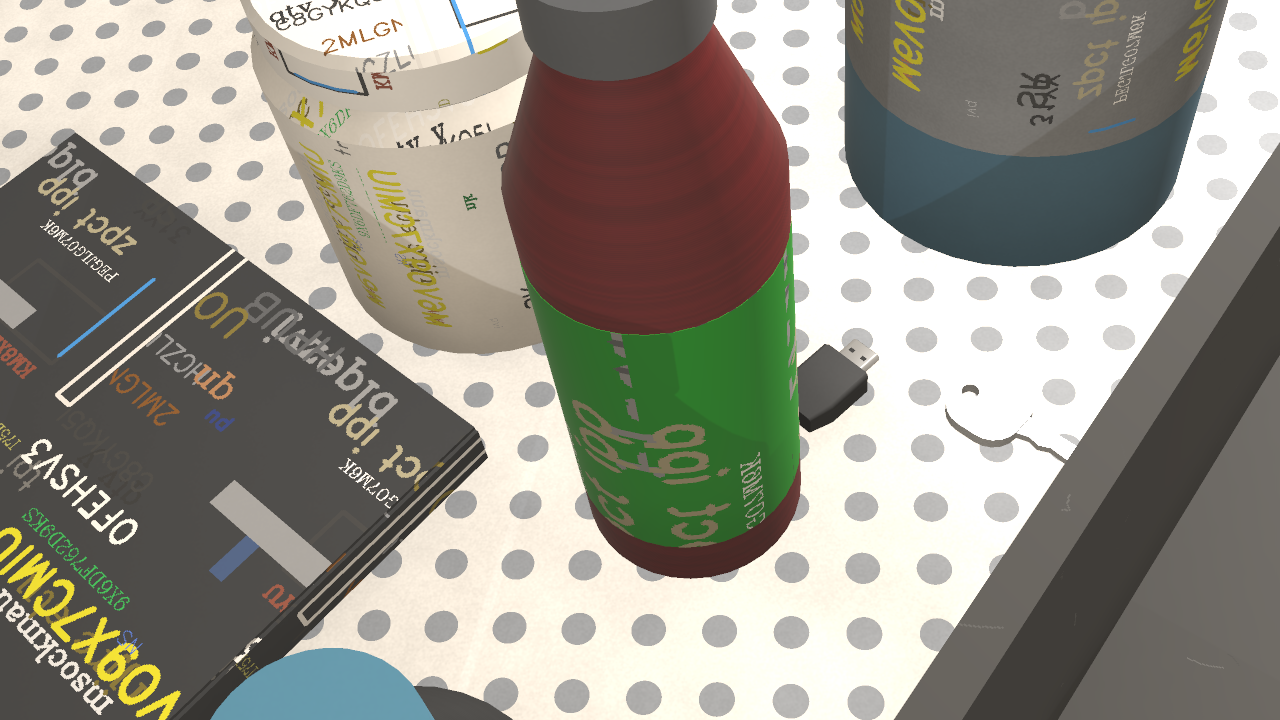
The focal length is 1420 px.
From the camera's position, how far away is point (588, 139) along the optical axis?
8.54 inches

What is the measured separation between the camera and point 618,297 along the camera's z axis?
9.20 inches

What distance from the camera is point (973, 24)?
29.8 centimetres

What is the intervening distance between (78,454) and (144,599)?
0.046 meters

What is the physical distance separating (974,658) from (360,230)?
194mm

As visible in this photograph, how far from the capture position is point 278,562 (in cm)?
31.6

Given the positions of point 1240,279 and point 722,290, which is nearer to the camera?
point 1240,279

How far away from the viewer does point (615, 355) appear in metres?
0.248

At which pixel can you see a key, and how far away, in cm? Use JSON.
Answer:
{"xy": [1000, 414], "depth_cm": 32.8}

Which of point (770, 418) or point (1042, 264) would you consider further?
point (1042, 264)

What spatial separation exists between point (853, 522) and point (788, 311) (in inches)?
2.97

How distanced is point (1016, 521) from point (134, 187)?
0.818 feet

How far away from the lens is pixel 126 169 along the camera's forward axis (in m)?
0.413

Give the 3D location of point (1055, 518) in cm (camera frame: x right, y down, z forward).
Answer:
(5.4, 2.0, 18.2)

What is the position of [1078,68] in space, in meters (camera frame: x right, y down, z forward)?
(0.093, -0.062, 0.301)

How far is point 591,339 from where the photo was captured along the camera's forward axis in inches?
9.72

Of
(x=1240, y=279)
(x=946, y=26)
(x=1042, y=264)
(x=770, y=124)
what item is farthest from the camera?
(x=1042, y=264)

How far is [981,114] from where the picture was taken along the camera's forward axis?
31.7 cm
